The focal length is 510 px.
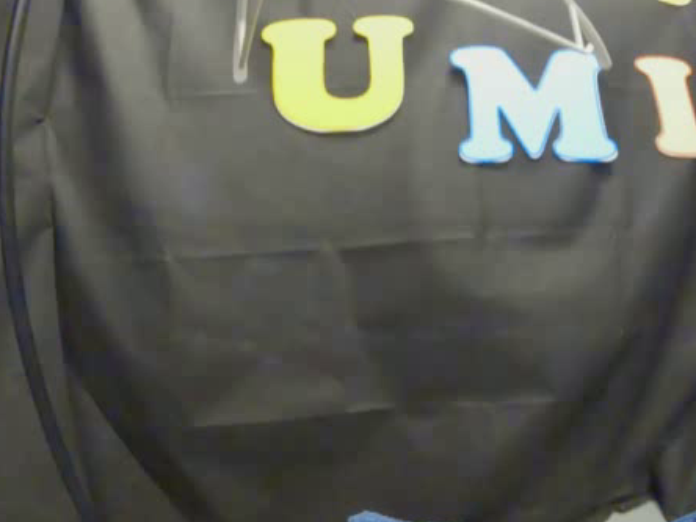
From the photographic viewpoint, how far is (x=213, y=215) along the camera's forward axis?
3.145 ft

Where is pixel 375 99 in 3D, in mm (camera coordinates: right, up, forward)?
(51, 373, 970)

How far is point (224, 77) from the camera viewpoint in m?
0.969

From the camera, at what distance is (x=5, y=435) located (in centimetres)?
75.2

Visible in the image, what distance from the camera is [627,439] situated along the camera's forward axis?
0.977m

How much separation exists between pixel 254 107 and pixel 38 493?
1.006m

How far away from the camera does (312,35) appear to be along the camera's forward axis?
0.979m

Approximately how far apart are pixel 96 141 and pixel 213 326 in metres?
0.521

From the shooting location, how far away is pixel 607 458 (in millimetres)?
975

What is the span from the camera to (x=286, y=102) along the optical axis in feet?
3.216

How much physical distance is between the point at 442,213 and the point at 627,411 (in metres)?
0.673

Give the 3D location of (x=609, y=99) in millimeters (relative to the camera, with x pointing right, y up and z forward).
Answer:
(550, 405, 922)

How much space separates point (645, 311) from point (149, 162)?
109.8 centimetres

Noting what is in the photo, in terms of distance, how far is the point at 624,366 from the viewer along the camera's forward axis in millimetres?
948

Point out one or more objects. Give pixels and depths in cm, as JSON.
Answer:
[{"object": "black clothes rail", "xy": [5, 196], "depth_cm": 48.5}]
